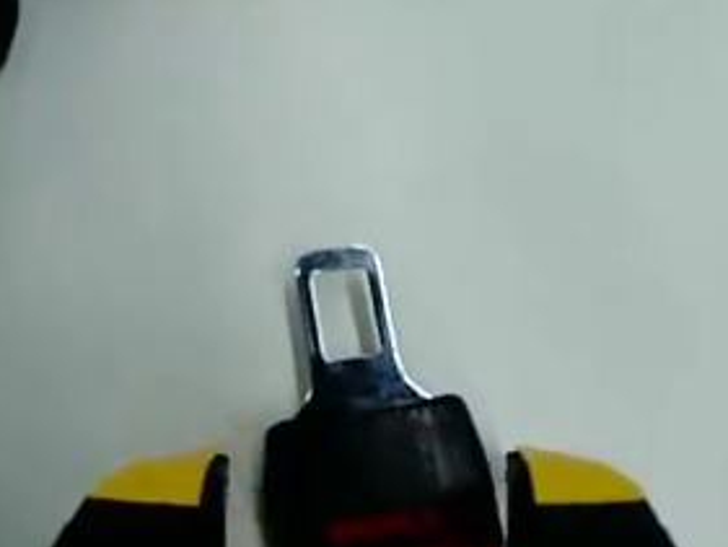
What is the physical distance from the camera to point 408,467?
11.1 centimetres

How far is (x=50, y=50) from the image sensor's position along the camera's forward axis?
0.562ft

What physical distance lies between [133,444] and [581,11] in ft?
0.749

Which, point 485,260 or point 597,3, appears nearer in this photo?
point 485,260

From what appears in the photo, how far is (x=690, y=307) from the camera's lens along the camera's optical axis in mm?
160

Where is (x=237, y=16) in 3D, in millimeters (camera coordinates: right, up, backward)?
(-46, 93, -182)

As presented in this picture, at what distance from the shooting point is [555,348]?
0.152 meters

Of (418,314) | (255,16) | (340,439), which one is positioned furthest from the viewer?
(255,16)

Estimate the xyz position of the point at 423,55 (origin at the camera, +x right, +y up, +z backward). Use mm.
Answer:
(22, 76, -182)

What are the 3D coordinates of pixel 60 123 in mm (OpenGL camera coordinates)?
(-103, 49, -162)

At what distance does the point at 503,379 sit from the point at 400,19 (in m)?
0.132

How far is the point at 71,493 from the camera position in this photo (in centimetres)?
12.7

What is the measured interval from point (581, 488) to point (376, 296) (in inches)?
3.09

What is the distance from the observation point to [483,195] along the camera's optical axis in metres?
0.166

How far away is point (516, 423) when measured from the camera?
144 millimetres

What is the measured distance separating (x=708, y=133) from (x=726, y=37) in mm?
74

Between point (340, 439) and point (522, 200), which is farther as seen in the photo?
point (522, 200)

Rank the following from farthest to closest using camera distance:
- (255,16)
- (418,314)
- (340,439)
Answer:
(255,16)
(418,314)
(340,439)

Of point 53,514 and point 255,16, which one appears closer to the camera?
point 53,514

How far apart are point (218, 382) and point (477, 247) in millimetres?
83

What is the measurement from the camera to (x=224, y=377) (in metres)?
0.142

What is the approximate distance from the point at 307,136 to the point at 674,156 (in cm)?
13.6

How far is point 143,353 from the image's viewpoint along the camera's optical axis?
0.464ft
